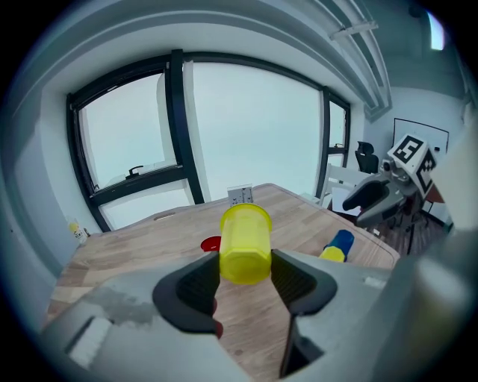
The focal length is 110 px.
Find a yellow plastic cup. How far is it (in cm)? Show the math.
Position in the image: (246, 224)
Edge pixels: (220, 243), (270, 244)
Apparent span = sqrt((270 - 220)^2 + (244 - 243)^2) = 50 px
Actual span: about 4.5 cm
Distance from the camera = focal length * actual span / apparent span = 110 * 4.5 / 50 = 9.9 cm
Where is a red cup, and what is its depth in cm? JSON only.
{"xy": [211, 243], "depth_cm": 27.2}
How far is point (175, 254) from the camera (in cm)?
31.2
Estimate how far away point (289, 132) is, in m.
1.04
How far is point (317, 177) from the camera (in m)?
1.51
